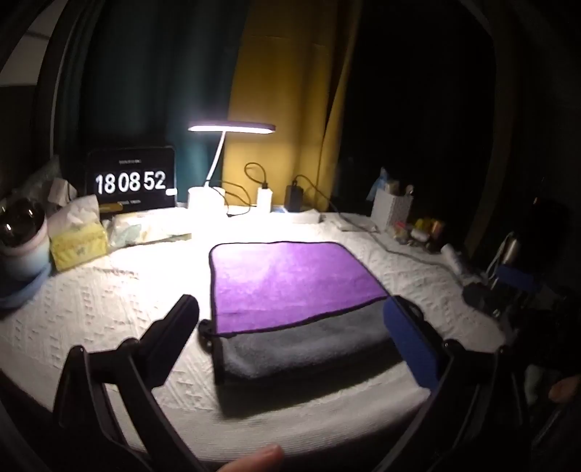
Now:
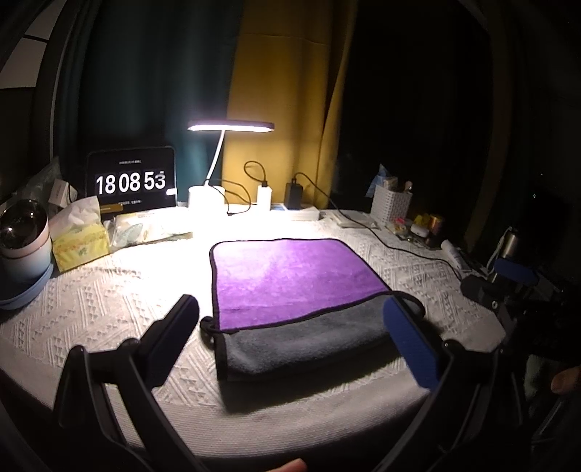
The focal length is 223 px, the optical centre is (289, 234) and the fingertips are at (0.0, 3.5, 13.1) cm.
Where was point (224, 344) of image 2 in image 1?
[221, 348]
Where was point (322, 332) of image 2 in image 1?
[321, 337]
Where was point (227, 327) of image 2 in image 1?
[224, 331]
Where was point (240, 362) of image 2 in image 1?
[238, 367]
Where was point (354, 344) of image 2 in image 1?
[353, 350]
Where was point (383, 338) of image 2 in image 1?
[382, 344]
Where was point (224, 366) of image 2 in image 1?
[221, 370]
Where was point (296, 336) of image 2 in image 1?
[293, 341]
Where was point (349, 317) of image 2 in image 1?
[348, 322]
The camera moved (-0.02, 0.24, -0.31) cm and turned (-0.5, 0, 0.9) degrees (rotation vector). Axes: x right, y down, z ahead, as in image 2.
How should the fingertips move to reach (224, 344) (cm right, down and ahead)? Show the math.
In image 1: (221, 348)
Lens distortion: too large to triangulate
Depth by eye ~ 20.6 cm
Right of the camera ~ -6.7 cm
Down from the camera ~ 11.5 cm
From the fingertips = (right, down, depth) - fingertips = (-6.7, 11.5, 20.6) - (0.0, 3.5, 13.1) = (-6.7, 8.0, 7.5) cm
Between the fingers? no
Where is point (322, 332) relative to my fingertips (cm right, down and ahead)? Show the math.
In image 1: (321, 337)
Lens distortion: small
With the camera's turn undone = (321, 337) rotated by (0.5, 0, -0.9) degrees = (322, 334)
Parallax in y = 334 - 332 = 2 px, too small to triangulate
Depth by eye ~ 25.7 cm
Right of the camera ~ 4.2 cm
Down from the camera ~ 12.3 cm
From the fingertips = (right, down, depth) - fingertips = (4.2, 12.3, 25.7) - (0.0, 3.5, 13.1) = (4.2, 8.8, 12.6) cm
Between the fingers? no
